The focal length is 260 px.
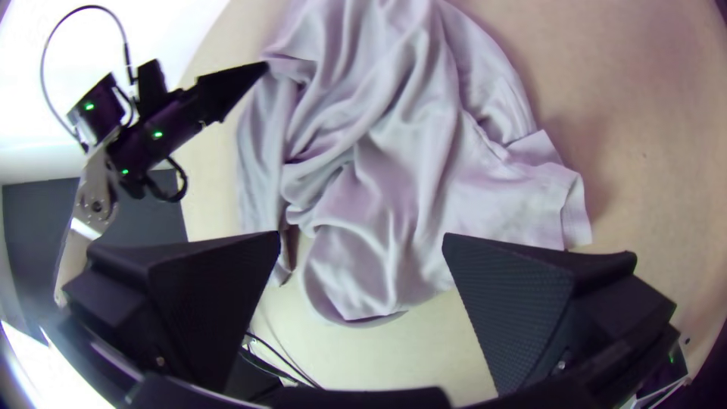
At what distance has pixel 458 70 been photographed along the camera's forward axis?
0.167 metres

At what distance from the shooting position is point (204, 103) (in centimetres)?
21.2

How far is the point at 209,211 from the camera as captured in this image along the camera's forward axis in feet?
1.608

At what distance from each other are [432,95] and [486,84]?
4.1 cm

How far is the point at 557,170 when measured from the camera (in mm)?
115

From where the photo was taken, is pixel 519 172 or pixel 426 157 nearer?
pixel 519 172

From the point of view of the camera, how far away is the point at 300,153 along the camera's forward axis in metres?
0.244

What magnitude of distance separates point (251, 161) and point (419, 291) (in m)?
0.227

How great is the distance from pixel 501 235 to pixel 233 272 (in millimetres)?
141

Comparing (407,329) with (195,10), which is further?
(195,10)

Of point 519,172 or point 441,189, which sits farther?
point 441,189

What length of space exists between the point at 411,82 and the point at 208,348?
0.586 feet

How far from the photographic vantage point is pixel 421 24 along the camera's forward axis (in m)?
0.156

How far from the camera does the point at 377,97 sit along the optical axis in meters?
0.178

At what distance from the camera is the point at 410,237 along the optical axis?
177mm

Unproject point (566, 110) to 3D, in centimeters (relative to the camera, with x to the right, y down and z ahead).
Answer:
(13.6, -4.1, 13.0)

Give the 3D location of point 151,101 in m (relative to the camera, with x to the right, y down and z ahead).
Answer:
(-0.219, -0.074, 0.198)

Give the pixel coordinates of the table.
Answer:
[644,98]
